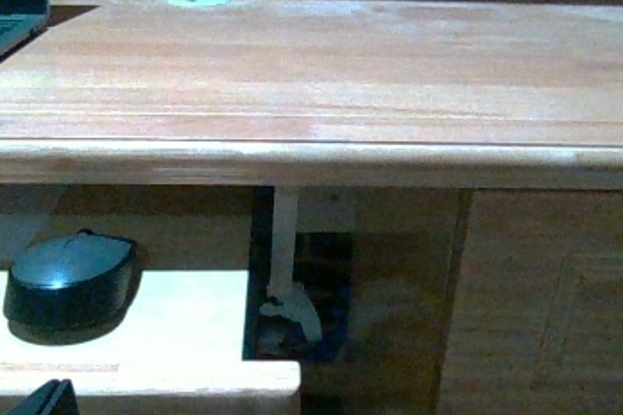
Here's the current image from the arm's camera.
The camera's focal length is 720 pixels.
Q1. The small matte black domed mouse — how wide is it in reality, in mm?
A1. 60 mm.

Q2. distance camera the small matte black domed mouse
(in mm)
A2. 346 mm.

